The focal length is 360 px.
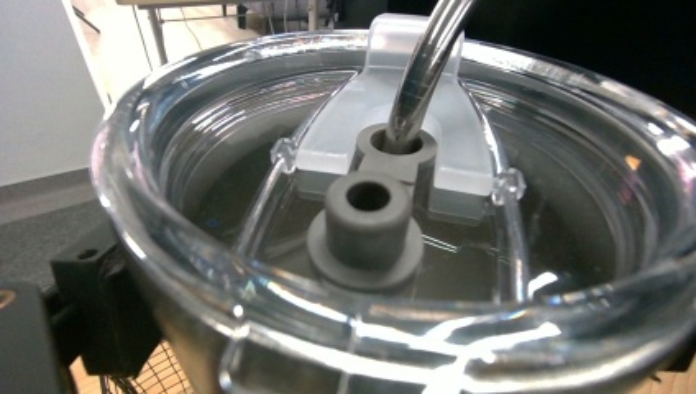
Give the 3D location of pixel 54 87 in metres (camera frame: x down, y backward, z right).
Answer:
(-0.397, -1.281, -1.062)

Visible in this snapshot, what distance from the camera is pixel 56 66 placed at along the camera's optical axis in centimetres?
125.1

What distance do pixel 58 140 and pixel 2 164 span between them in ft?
0.653

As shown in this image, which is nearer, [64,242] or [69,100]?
[64,242]

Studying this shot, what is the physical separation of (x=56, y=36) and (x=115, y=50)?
1.564 m

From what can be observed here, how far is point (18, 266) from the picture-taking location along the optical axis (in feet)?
3.735

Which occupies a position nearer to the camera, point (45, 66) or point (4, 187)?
point (45, 66)

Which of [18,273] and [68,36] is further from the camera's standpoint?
[68,36]

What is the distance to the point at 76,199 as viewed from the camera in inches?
54.86

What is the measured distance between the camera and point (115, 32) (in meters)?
2.876

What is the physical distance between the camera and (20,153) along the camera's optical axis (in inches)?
52.42

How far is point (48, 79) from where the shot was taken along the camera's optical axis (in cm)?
125.8

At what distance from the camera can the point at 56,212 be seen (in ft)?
4.396

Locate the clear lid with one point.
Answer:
(394, 204)

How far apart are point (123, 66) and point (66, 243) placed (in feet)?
5.084

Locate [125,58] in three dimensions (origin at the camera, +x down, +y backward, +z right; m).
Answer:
(-0.954, -2.424, -1.526)

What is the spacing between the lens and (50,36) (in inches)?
47.34

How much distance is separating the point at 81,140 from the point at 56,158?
115 millimetres
